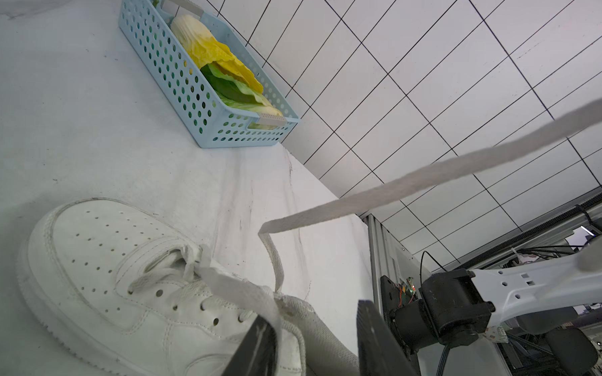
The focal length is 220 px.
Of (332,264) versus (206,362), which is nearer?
(206,362)

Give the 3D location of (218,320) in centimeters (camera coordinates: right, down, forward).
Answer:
(-5.1, 7.7, 13.9)

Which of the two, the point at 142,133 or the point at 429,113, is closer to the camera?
the point at 142,133

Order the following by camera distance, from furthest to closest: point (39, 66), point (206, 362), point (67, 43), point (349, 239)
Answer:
1. point (349, 239)
2. point (67, 43)
3. point (39, 66)
4. point (206, 362)

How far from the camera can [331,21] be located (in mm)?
457

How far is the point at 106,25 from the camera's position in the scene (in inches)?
13.81

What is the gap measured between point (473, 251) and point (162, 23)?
32.66 inches

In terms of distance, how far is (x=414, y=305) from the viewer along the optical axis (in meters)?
0.376

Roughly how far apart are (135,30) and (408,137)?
0.551 meters

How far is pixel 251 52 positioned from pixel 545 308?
65.3cm

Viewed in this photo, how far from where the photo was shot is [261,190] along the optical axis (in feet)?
1.225

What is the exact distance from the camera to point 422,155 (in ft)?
1.759

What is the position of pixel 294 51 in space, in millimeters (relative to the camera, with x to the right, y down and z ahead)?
(-12, -280, 492)

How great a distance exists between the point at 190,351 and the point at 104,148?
0.217 m

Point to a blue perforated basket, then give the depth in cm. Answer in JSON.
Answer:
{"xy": [166, 67], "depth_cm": 33.3}

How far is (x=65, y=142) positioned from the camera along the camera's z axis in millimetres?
216

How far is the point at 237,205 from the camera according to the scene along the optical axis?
31.9 cm

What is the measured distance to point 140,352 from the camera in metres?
0.137

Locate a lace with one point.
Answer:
(423,174)
